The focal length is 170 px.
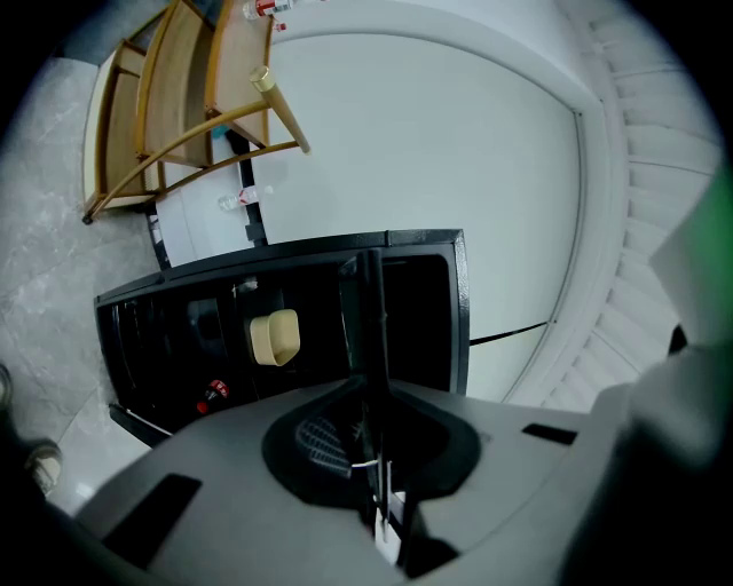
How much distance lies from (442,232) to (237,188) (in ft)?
2.924

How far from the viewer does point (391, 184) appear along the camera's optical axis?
2.135ft

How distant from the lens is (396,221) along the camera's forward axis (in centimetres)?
72.2

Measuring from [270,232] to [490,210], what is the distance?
107.0 centimetres

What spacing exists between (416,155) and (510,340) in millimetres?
1477

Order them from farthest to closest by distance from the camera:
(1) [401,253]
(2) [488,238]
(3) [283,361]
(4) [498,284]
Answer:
(4) [498,284], (2) [488,238], (3) [283,361], (1) [401,253]

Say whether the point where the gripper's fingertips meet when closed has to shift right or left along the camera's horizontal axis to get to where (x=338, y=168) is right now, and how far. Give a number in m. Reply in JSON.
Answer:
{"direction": "left", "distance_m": 0.120}

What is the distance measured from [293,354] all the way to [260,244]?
62.3 cm

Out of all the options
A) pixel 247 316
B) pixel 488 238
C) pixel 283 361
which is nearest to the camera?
pixel 247 316

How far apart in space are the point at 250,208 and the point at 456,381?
1002 mm

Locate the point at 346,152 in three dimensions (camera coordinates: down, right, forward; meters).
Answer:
(-0.567, -0.079, 0.578)

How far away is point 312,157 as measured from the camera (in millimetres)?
571

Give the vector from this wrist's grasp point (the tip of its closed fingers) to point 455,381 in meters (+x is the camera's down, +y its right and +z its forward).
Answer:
(0.087, 0.134, 0.130)

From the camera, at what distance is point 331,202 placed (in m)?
0.661

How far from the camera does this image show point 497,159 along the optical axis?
1.970ft

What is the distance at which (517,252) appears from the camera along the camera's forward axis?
825 millimetres

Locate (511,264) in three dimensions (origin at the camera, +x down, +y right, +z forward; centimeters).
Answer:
(-17.5, 87.9, 85.9)

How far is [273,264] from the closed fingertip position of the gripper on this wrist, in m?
0.193

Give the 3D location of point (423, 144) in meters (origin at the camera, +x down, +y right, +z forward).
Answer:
(-0.634, 0.242, 0.579)

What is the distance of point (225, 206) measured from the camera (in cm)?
52.8

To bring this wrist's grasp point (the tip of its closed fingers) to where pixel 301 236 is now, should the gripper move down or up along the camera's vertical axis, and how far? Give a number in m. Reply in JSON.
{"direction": "up", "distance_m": 0.306}

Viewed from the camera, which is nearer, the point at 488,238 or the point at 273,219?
the point at 273,219

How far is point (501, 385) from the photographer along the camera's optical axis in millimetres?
1472

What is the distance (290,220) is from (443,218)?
0.689 metres

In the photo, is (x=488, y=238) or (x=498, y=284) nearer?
(x=488, y=238)

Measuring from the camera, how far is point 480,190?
0.672 m

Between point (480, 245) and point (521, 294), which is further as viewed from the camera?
point (521, 294)
